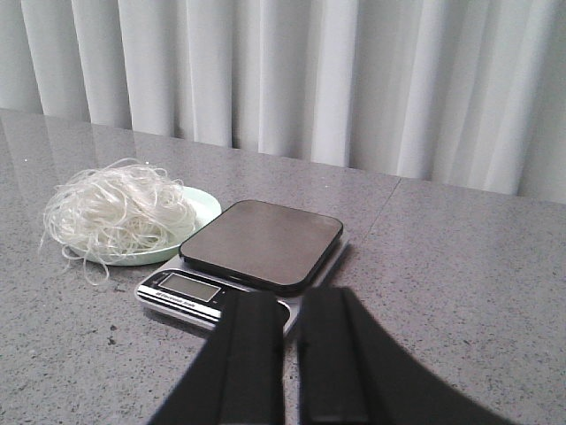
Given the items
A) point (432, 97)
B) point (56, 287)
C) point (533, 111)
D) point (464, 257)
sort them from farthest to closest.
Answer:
point (432, 97), point (533, 111), point (464, 257), point (56, 287)

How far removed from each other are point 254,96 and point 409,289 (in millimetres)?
502

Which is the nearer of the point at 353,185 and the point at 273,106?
the point at 353,185

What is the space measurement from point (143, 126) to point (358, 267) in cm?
63.2

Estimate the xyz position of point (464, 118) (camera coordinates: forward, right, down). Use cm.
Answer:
(68.5, 28.8, -13.1)

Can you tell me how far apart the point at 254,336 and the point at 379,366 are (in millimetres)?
27

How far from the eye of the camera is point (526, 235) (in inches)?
21.78

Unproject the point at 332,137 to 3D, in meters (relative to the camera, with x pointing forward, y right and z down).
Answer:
(0.769, 0.093, -0.114)

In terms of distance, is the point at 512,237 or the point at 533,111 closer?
the point at 512,237

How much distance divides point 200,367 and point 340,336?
2.9cm

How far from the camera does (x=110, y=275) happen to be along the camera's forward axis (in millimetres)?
454

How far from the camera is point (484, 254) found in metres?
0.51

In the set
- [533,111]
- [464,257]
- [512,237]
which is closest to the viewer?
[464,257]

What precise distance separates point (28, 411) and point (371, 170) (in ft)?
2.00

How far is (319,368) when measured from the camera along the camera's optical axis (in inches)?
3.23

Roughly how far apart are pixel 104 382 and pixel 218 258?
0.468 ft

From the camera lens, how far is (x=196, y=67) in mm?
819

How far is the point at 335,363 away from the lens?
0.273 ft

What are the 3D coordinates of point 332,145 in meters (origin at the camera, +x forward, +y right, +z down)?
(0.775, 0.092, -0.101)

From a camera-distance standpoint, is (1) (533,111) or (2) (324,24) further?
(2) (324,24)

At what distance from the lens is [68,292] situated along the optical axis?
428 millimetres

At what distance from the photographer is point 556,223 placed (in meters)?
0.58

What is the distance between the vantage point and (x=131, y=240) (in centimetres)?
46.1
